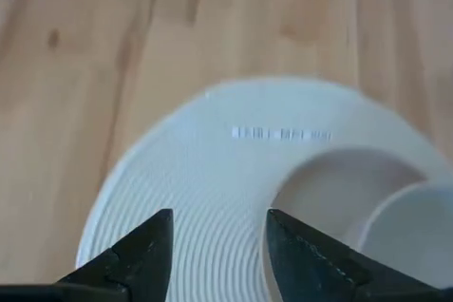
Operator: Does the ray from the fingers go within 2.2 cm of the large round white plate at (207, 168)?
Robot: No
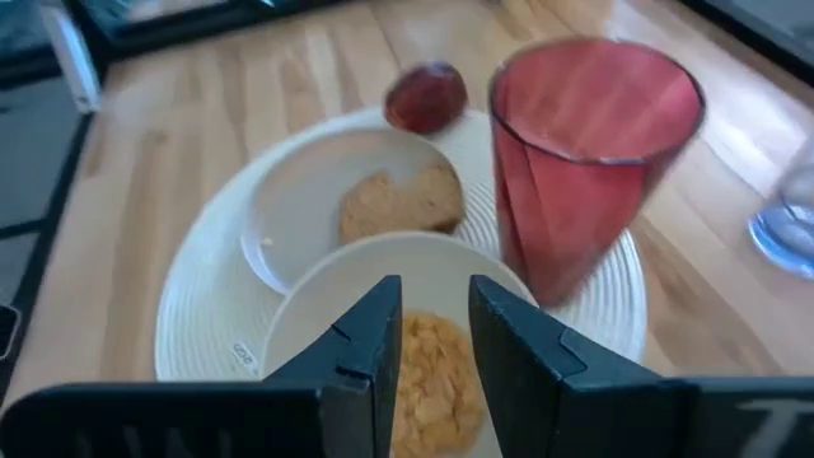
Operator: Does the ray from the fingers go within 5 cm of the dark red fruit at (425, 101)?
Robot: Yes
